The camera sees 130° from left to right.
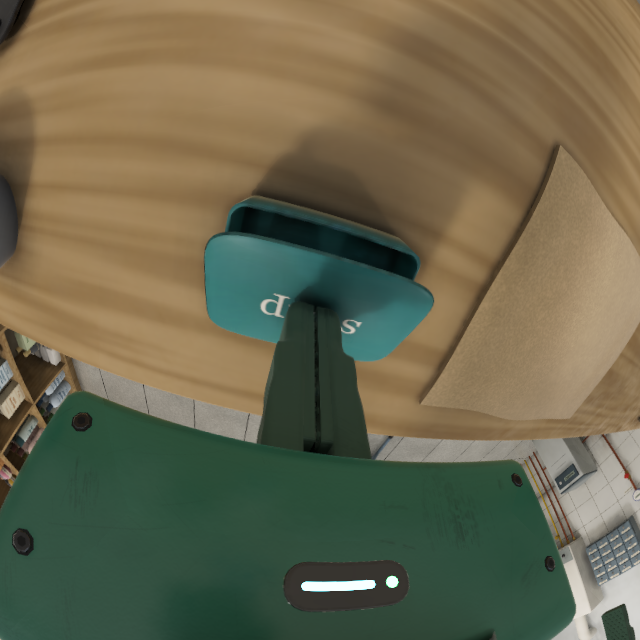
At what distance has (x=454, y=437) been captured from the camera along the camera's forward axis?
0.28 metres

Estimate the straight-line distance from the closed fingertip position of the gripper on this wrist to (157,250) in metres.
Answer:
0.11

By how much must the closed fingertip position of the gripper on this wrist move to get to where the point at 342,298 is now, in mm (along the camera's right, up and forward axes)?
(15, 2, -26)

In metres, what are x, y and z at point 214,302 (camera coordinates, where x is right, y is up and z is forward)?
(-0.051, 0.008, 0.130)

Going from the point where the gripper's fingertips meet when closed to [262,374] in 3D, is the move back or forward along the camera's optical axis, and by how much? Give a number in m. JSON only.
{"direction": "forward", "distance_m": 0.073}

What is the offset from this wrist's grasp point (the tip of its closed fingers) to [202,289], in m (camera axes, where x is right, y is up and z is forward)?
(-0.074, 0.013, 0.033)

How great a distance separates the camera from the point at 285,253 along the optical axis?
10.2 cm

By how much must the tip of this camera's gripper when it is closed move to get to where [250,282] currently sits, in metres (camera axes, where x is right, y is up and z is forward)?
(-0.024, 0.009, -0.029)

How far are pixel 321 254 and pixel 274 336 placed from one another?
0.06m

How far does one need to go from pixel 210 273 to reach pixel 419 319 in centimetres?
9.6

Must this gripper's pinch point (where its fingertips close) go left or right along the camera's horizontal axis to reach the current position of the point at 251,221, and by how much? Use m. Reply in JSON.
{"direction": "left", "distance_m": 0.035}

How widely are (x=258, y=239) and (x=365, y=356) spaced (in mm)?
90

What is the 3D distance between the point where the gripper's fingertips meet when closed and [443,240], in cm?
9.8

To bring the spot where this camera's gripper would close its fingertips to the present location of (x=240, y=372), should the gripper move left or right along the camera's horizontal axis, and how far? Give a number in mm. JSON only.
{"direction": "left", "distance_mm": 58}

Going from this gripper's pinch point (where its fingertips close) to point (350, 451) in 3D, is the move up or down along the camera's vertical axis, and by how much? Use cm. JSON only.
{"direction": "down", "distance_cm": 3.9}

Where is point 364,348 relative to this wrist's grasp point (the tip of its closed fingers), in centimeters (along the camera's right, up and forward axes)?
(2.9, -2.2, 0.4)

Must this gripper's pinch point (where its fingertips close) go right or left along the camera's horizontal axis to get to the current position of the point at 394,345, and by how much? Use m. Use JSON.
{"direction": "right", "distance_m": 0.045}

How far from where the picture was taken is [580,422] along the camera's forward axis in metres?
0.31

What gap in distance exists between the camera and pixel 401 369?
0.722ft

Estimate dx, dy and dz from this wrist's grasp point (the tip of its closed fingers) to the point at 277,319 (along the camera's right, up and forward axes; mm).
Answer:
(-15, -7, -10)
